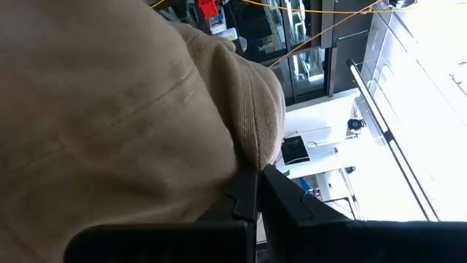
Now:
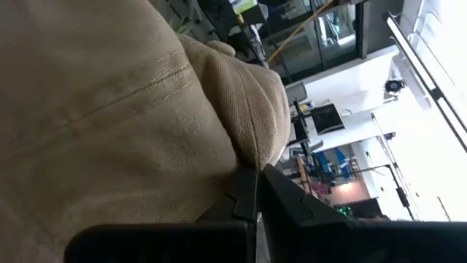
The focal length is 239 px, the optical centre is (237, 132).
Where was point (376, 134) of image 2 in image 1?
[338, 167]
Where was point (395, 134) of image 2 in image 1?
[355, 168]
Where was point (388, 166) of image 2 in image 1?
[347, 199]
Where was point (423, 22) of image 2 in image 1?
[380, 72]
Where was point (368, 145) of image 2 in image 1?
[330, 177]
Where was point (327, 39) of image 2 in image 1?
[299, 74]
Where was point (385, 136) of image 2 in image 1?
[346, 169]
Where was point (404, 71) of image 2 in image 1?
[364, 113]
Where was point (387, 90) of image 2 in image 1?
[349, 127]
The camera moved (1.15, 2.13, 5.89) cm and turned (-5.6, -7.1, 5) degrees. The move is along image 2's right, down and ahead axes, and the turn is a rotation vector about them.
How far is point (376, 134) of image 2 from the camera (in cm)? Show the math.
Same point in image 1: (338, 167)
Lens distortion: small
Corrected for the turn = (338, 167) rotated by (5.6, 7.1, -5) degrees = (376, 134)
Shift in x = 376 - 376 = 0 px, too small to triangulate
Depth by eye ~ 461.1 cm
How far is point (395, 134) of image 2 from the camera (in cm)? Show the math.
Same point in image 1: (355, 168)
Lens distortion: small
Corrected for the turn = (355, 168) rotated by (5.6, 7.1, -5) degrees = (395, 134)
Shift in x = 395 - 395 = 0 px, too small to triangulate
Depth by eye ~ 446.0 cm
